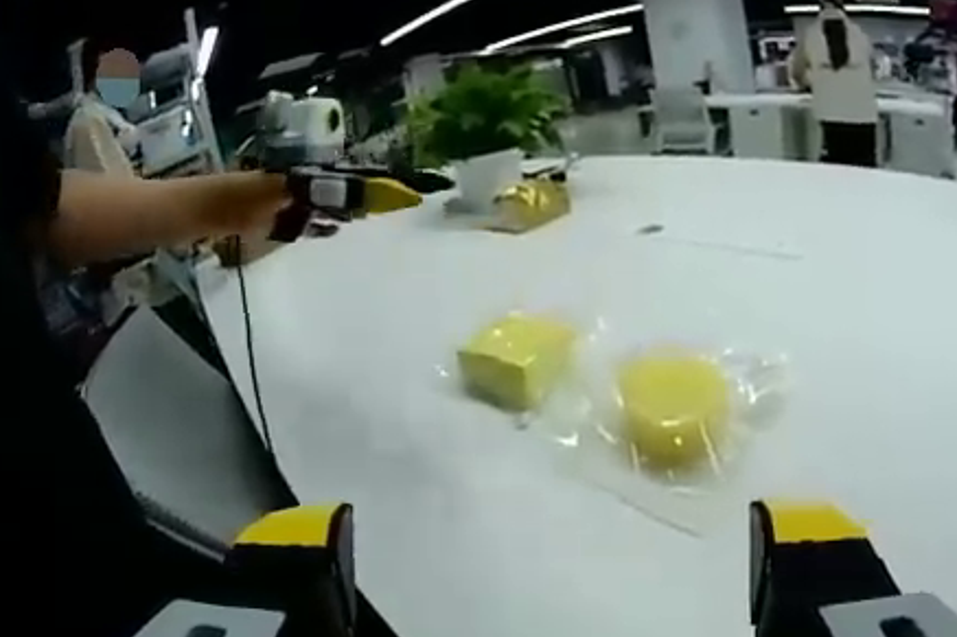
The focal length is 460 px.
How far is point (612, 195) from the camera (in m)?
0.946
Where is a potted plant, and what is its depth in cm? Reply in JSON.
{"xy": [493, 117], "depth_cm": 88.7}
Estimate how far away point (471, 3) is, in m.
4.712
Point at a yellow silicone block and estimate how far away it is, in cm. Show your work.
Position in the image: (513, 362)
Edges: (465, 346), (560, 373)
Size in pixels = √((560 - 465)² + (373 - 346)²) = 99 px
Real size ≈ 8.4 cm
Distance from the camera = focal length · real size / size in pixels = 460 · 8.4 / 99 = 39.0 cm
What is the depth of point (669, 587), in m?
0.207
